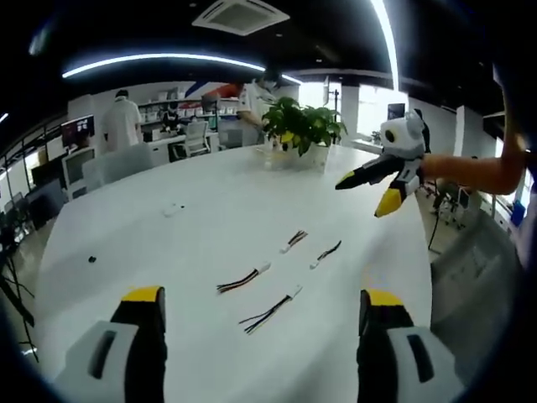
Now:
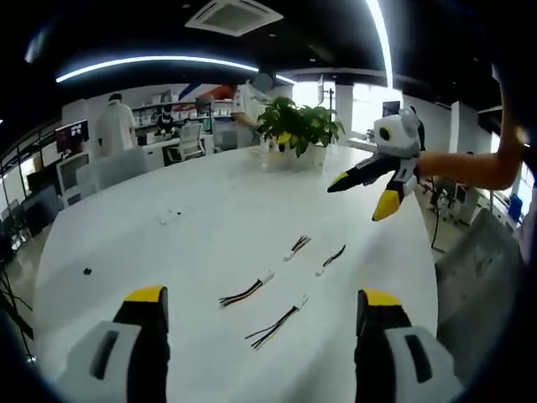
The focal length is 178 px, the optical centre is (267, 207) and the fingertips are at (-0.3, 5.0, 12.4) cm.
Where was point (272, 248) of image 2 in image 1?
[269, 241]
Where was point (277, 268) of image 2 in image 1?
[273, 259]
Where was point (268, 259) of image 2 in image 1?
[264, 251]
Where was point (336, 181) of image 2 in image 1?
[342, 180]
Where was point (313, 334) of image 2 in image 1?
[304, 322]
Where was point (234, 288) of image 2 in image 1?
[231, 276]
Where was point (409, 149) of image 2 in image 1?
[414, 151]
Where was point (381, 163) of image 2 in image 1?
[387, 163]
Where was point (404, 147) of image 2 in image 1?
[409, 149]
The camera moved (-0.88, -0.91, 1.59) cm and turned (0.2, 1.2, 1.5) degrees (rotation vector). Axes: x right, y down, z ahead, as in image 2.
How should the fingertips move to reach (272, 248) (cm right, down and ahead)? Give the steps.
Same point in image 1: (269, 241)
Lens distortion: small
Without the rotation = (269, 241) rotated by (-0.2, -1.2, -1.5) degrees = (266, 242)
Parallax in x = 266 - 272 = -6 px, too small to triangulate
Estimated depth: about 31.1 cm
Right of the camera = (x - centre x) * depth / focal length = (272 - 267) * 31.1 / 178 = 0.9 cm
Down from the camera = (y - centre y) * depth / focal length = (248 - 207) * 31.1 / 178 = 7.2 cm
From the fingertips = (right, down, depth) - fingertips = (0.9, 7.2, 31.1) - (-0.3, 5.0, 12.4) = (1.2, 2.2, 18.7) cm
Would the fingertips close on that exact spot? no
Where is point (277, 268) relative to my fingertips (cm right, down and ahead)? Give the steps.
Same point in image 1: (273, 259)
Lens distortion: small
Without the rotation = (273, 259) rotated by (-0.2, -1.2, -1.5) degrees = (271, 260)
Parallax in y = 260 - 268 = -8 px, too small to triangulate
Estimated depth: about 26.9 cm
Right of the camera: about 1.6 cm
Down from the camera: about 9.6 cm
From the fingertips = (right, down, depth) - fingertips = (1.6, 9.6, 26.9) - (-0.3, 5.0, 12.4) = (1.9, 4.6, 14.5) cm
Would the fingertips close on that exact spot? no
